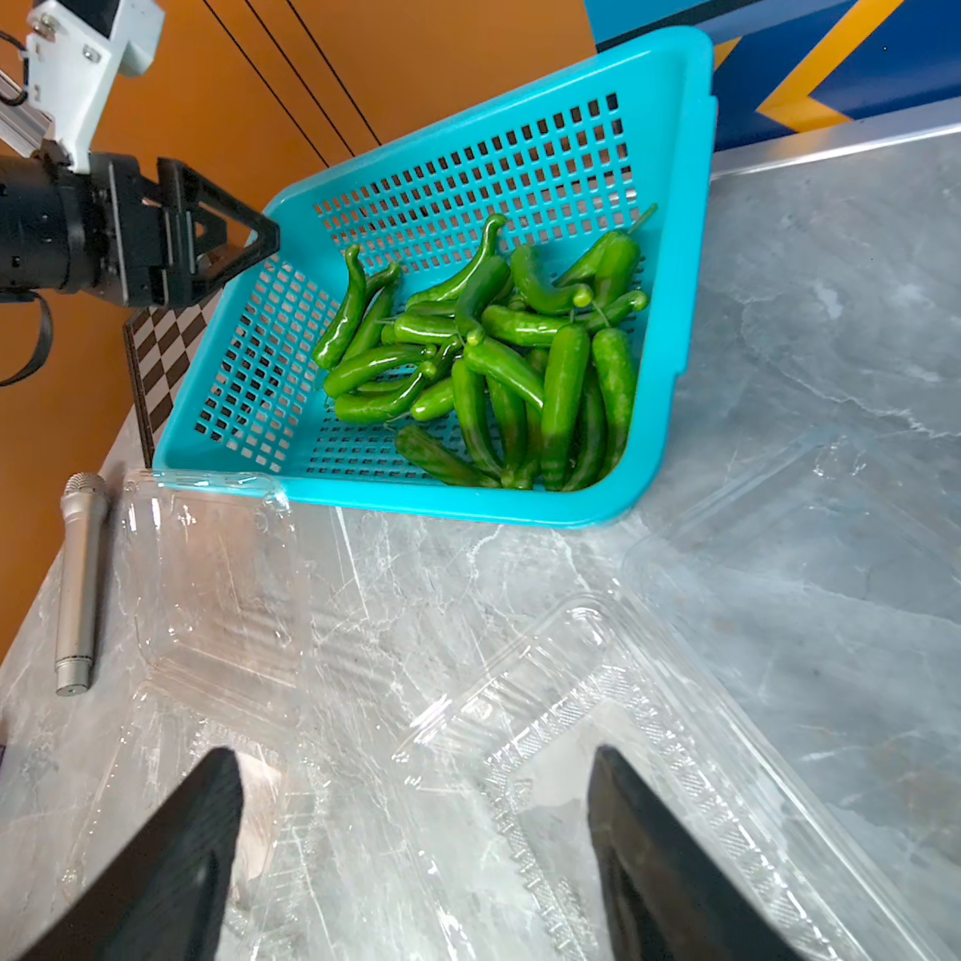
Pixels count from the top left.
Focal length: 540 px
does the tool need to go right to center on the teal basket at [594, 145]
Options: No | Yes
Yes
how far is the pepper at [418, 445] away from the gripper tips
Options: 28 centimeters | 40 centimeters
28 centimeters
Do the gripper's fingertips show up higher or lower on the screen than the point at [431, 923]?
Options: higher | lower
higher
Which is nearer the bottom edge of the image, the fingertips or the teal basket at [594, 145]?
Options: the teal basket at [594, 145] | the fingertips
the fingertips
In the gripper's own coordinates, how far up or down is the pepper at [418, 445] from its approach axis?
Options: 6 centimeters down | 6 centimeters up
6 centimeters down
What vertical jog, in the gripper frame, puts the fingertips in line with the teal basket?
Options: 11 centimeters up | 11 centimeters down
11 centimeters up
